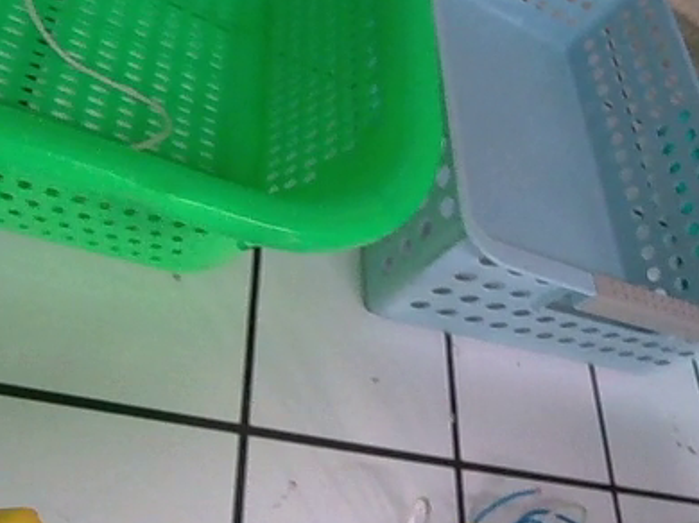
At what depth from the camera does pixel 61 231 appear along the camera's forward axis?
241 millimetres

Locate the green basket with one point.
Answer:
(319, 196)

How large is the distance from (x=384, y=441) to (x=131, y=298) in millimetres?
115

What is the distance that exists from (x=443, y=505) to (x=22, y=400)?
167mm

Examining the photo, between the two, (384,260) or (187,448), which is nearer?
(187,448)

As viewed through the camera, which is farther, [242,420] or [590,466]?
[590,466]

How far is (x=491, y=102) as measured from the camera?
44.6 cm

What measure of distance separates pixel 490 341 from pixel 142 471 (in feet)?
0.586

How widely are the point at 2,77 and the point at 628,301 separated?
256mm

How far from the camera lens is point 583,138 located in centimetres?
48.2

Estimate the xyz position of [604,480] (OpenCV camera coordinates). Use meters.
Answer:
(0.129, 0.111, 0.346)

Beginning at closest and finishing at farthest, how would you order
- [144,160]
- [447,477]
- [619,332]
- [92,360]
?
[144,160] < [92,360] < [447,477] < [619,332]

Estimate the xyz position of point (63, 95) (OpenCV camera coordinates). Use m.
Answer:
(-0.111, -0.064, 0.284)

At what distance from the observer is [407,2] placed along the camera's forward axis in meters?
0.275

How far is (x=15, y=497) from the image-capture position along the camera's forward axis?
0.703 ft

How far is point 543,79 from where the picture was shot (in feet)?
1.615

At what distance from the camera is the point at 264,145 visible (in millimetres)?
315

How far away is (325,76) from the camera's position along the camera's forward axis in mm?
295
